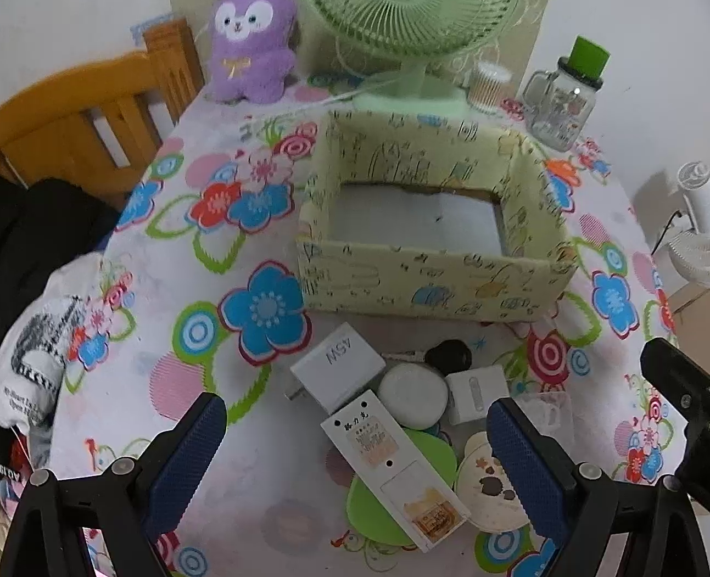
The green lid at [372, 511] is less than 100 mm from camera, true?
no
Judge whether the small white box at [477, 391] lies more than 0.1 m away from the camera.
yes
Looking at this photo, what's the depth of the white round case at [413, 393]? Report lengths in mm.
The distance between the lens and the white round case at [413, 393] is 237 mm.
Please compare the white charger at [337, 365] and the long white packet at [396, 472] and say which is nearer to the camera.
Comparing how far the white charger at [337, 365] and the long white packet at [396, 472] are from the camera, the nearer is the long white packet.
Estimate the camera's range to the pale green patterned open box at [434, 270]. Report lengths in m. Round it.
The range from the camera to the pale green patterned open box at [434, 270] is 0.21 m.
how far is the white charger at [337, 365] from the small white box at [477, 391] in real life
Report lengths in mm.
A straight line from the small white box at [477, 391] to the white charger at [337, 365] would be 106 mm long.
